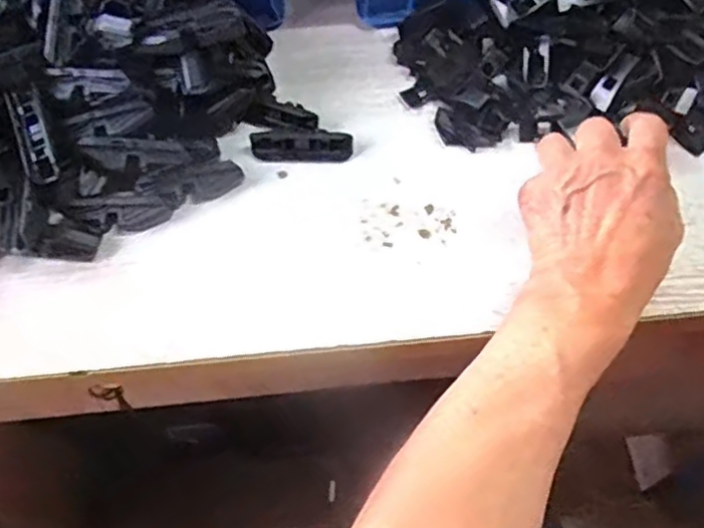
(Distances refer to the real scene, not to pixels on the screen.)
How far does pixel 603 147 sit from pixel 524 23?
14.1 cm

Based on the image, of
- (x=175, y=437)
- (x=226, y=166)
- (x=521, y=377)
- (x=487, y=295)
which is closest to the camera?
(x=521, y=377)

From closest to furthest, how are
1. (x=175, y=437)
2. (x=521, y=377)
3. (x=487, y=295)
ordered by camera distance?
(x=521, y=377) < (x=487, y=295) < (x=175, y=437)

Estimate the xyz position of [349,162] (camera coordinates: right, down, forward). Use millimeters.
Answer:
(-1, -74, 473)

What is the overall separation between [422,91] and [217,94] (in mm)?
154

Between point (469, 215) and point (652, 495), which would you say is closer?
point (469, 215)

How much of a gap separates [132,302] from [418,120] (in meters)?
0.243

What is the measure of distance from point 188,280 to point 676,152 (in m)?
0.349

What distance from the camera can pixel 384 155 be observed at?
0.476m

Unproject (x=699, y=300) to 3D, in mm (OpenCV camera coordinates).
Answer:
(212, 22, 399)

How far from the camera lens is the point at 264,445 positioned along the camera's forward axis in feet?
3.495

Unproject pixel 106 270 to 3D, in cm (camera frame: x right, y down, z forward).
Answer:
(-16.6, 0.4, 44.2)

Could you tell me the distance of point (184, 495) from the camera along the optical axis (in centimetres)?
101.7

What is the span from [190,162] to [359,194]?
4.66 inches

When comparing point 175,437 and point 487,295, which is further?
point 175,437

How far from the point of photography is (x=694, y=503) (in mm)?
1031

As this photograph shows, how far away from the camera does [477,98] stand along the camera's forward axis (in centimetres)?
47.2

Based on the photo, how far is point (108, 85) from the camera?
43.5 centimetres

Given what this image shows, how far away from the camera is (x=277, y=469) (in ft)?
3.511

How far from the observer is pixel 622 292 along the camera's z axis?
35.8 centimetres

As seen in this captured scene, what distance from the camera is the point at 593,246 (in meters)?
0.366

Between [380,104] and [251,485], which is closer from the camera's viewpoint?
[380,104]

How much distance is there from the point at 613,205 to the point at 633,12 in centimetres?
18.1
